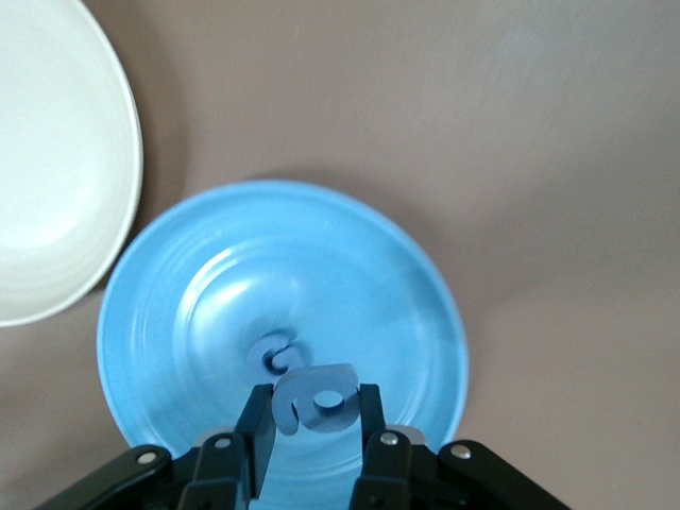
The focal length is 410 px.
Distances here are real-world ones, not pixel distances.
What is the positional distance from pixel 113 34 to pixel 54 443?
263mm

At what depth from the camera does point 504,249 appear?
8.68 inches

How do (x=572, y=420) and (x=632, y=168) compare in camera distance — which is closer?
(x=632, y=168)

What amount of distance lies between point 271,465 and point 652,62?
0.984 ft

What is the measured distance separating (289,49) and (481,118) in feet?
0.343

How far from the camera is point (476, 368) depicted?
0.773 ft

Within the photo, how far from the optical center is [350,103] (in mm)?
213

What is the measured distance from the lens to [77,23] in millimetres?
202

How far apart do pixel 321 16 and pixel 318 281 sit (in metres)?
0.136

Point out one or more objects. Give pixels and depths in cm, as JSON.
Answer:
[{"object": "held blue letter", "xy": [313, 396], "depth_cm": 15.0}]

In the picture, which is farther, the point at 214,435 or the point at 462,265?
the point at 462,265

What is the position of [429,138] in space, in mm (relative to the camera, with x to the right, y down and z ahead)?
(45, -61, 213)

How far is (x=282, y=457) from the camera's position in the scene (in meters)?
0.251

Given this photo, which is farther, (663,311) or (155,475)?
(663,311)

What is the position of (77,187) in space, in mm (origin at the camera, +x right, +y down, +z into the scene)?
(-152, -40, 234)

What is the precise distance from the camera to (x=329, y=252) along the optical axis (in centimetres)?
22.3

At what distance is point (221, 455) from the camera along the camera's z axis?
110 millimetres

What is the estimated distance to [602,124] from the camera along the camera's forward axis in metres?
0.204
